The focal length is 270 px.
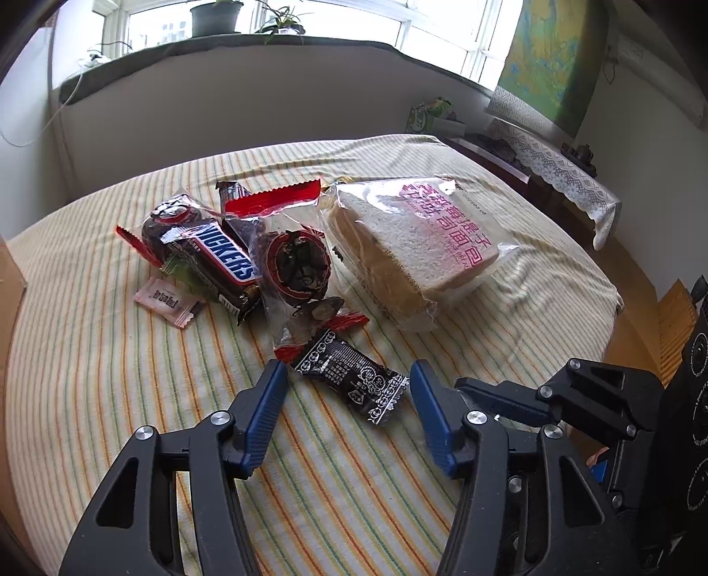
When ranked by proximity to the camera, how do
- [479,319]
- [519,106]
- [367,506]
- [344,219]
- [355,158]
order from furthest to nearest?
[519,106] → [355,158] → [479,319] → [344,219] → [367,506]

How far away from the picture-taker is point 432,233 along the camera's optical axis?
5.63 inches

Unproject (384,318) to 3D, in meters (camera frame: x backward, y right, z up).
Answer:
(-0.154, 0.020, -0.013)

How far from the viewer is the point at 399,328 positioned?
0.476 feet

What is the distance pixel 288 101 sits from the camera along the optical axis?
57.7 centimetres

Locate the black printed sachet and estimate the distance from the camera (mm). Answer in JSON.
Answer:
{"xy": [352, 377], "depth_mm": 118}

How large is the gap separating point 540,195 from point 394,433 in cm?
137.8

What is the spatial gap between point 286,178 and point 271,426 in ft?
0.74

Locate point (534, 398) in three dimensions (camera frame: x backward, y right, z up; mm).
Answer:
(-104, 90, -50)

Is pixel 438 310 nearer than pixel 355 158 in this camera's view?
Yes

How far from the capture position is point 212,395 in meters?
0.11

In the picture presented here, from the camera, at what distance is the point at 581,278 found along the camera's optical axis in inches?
9.14

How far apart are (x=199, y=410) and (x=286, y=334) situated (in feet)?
0.18

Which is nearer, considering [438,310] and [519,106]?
[438,310]

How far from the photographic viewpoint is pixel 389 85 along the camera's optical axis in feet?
2.19

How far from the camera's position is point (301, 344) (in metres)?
0.13

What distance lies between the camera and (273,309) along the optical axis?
0.395ft

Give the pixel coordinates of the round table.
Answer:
(111,377)

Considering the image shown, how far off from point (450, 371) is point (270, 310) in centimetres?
9.9
